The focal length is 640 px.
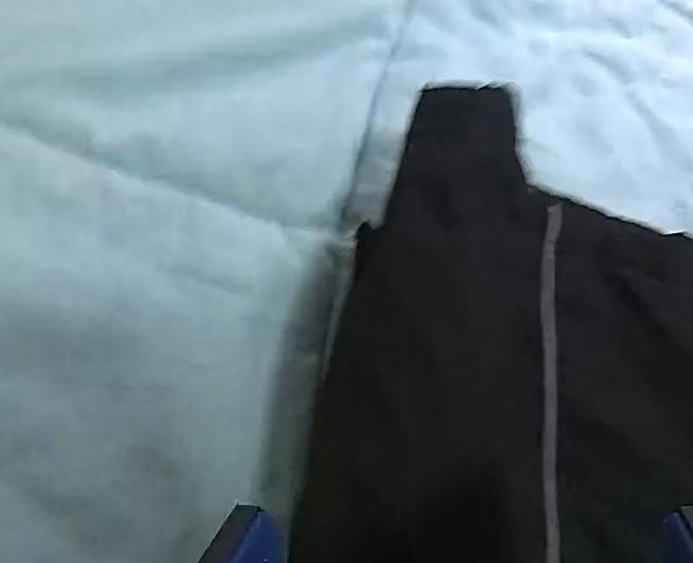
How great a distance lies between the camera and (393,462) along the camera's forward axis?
0.709ft

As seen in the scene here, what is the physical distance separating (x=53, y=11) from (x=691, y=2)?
1.683 feet

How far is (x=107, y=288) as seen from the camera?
252 mm

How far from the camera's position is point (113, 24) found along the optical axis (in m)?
0.295

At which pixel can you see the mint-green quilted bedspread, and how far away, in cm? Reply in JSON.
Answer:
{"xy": [21, 48], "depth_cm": 27.4}

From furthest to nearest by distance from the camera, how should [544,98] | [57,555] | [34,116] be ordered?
1. [544,98]
2. [34,116]
3. [57,555]

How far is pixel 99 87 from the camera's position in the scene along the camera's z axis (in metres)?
0.282

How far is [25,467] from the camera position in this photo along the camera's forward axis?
0.214m

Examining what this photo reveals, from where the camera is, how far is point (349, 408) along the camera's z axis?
0.226m

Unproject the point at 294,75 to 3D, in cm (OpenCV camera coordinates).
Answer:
(-2.9, -10.5, 32.0)

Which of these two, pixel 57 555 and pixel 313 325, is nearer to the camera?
pixel 57 555

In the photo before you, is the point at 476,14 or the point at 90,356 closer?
the point at 90,356

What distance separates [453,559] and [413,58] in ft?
0.876

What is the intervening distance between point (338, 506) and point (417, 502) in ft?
0.091

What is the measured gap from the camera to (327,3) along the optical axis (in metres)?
0.343

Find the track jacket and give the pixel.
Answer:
(593, 517)

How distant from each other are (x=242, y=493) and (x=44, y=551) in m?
0.082

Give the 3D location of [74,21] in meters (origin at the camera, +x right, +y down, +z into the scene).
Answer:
(-0.142, -0.131, 0.288)

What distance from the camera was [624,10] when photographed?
0.447 meters
